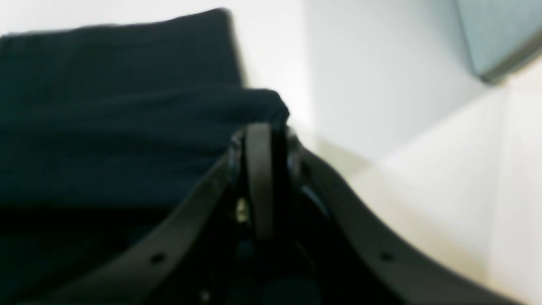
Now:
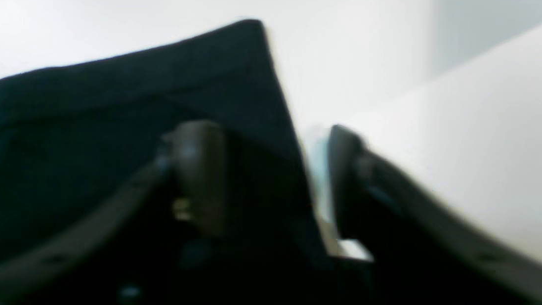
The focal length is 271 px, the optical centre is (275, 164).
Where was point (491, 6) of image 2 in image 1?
[351, 154]
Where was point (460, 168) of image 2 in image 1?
hidden
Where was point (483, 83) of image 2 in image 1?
hidden
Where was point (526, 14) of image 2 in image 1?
[374, 156]
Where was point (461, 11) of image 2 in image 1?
[333, 158]
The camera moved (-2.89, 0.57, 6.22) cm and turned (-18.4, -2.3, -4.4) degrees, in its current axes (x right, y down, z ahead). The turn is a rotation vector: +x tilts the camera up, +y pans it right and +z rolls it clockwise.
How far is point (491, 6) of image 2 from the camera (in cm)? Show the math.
In image 1: (351, 154)
Lens distortion: small
With the camera's turn undone = (351, 154) rotated by (18.4, 2.3, 4.4) degrees = (372, 69)
Shift in x = 372 - 491 = -119 px
Pixels from centre = 372 - 275 = 97 px
Depth = (focal length · move right - pixels from centre · move ahead) / shift = (271 · (-2.89) - 97 · 6.22) / (-119) = (-783.19 - 603.34) / (-119) = -1386.53 / (-119) = 11.7 cm
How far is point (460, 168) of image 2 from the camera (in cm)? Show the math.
In image 1: hidden, so can't triangulate
Depth ≈ 11.7 cm
